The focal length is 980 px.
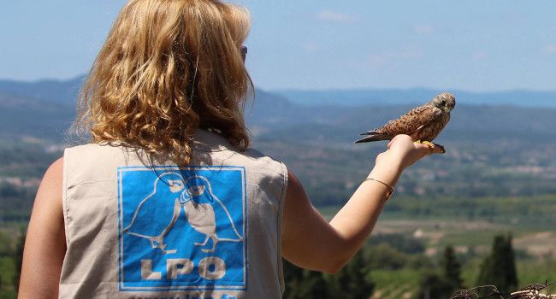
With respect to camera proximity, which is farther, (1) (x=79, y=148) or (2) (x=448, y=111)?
(2) (x=448, y=111)

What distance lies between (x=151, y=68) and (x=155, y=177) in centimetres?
30

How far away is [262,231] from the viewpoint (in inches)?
103

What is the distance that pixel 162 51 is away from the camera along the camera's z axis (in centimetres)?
263

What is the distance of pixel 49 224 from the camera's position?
2.58 meters

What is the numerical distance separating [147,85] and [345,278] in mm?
49214

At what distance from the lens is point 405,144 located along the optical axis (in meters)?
3.23

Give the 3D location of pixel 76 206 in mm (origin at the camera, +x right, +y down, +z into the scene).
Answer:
(-526, 149, 2562)

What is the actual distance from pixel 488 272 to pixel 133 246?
43254 mm

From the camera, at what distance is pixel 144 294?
100.0 inches

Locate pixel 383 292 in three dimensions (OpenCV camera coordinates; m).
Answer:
(7.12, 9.66, 66.12)

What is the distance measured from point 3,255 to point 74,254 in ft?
257

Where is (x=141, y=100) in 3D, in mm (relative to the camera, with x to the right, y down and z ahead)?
(-364, -131, 2617)

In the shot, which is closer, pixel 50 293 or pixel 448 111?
pixel 50 293

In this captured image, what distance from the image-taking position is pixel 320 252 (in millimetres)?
2803

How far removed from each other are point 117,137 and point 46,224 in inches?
11.7

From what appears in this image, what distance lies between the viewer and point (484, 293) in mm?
3973

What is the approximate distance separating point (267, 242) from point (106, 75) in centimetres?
65

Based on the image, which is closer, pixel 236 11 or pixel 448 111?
pixel 236 11

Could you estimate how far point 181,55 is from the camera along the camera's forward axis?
2.65 metres

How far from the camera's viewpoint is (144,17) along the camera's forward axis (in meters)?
2.67
